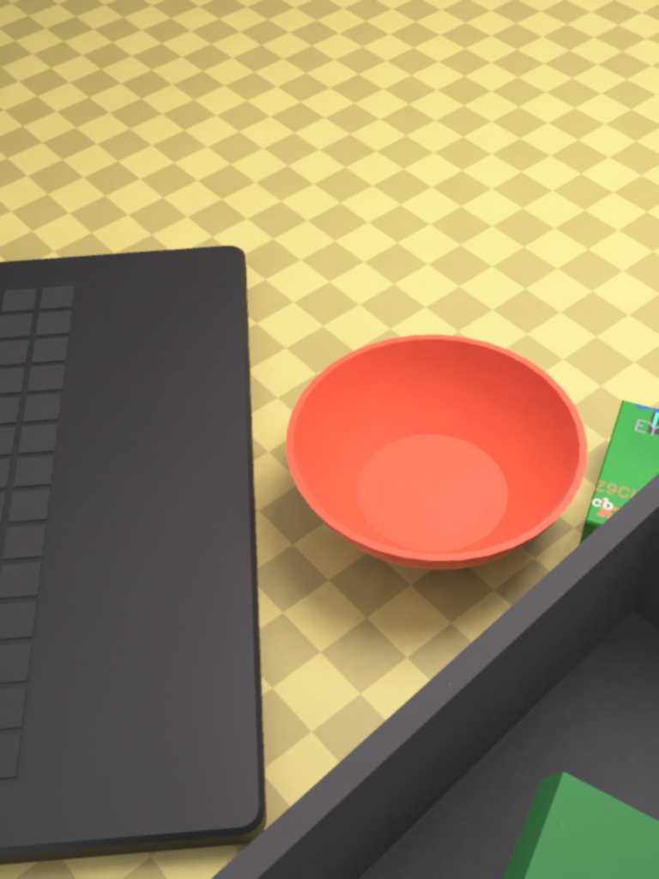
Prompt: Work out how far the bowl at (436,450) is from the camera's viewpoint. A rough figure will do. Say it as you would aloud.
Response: Fifty centimetres

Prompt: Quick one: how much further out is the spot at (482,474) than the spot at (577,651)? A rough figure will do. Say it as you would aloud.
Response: Seven centimetres

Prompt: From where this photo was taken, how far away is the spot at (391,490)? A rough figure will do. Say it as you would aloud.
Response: Forty-eight centimetres

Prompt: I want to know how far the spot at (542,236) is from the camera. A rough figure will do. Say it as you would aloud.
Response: Sixty centimetres

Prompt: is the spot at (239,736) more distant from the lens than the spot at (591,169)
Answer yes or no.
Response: No

